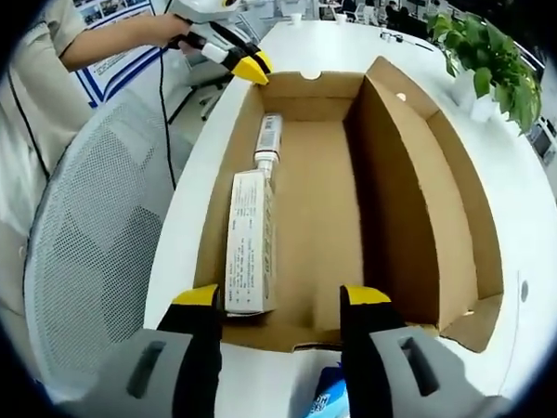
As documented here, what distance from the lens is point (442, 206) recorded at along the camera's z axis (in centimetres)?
12.3

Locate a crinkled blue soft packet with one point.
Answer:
(328, 405)

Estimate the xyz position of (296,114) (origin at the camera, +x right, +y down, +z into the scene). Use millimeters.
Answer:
(27, -143, 272)

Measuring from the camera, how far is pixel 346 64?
401 mm

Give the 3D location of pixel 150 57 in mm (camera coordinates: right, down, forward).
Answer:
(-1169, -1357, 1070)

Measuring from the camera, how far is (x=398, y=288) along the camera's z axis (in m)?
0.129

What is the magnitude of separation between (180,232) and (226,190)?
11.3cm

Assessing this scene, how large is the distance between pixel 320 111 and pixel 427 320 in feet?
0.937

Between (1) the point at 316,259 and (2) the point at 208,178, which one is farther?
(2) the point at 208,178

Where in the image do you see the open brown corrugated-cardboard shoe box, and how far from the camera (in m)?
(355, 223), 0.201 m

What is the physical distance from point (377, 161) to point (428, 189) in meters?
0.083

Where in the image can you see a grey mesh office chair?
[94, 262]

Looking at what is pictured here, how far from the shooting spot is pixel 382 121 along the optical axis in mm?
173

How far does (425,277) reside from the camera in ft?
0.324

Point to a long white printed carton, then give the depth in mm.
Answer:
(247,243), 141 mm

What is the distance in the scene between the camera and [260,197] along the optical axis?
0.159 m

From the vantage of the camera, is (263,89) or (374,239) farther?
(263,89)

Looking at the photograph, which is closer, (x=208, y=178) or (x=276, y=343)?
(x=276, y=343)

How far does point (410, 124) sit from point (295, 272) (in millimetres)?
211

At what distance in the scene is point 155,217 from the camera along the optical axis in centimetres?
25.1

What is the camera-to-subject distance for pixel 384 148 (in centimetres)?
17.3
